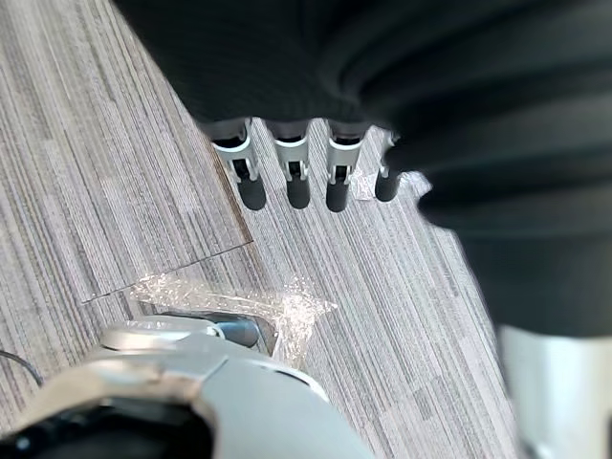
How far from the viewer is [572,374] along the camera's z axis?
6.7cm

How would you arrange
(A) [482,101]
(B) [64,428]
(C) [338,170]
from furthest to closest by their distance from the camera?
(C) [338,170], (B) [64,428], (A) [482,101]

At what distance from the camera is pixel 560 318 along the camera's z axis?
62mm

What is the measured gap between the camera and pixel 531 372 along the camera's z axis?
0.236 ft

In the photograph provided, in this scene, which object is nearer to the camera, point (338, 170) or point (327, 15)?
point (327, 15)

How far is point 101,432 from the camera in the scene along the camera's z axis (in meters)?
0.113

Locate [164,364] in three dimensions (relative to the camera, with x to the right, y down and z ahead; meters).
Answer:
(-0.071, 0.060, 0.138)

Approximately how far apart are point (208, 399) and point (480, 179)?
12.2 cm

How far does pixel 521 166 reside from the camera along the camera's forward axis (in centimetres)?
5.2

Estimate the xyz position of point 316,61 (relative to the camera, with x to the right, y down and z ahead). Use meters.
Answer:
(0.001, -0.038, 0.063)

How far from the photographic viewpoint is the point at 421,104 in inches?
2.27

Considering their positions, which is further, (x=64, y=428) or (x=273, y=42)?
(x=64, y=428)

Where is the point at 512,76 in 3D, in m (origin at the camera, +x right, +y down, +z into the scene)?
(0.032, -0.026, 0.047)

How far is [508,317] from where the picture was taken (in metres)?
0.068

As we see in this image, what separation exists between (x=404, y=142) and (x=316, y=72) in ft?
0.085

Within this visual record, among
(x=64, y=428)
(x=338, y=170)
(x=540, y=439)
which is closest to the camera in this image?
(x=540, y=439)

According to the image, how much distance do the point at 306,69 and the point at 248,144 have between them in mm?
64

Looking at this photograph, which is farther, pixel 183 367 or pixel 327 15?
pixel 183 367

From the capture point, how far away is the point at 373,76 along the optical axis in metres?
0.059

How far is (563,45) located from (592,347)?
2.45 inches

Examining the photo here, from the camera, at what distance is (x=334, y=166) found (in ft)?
0.531

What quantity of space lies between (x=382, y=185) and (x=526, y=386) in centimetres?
12.6

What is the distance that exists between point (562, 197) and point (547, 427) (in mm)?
61
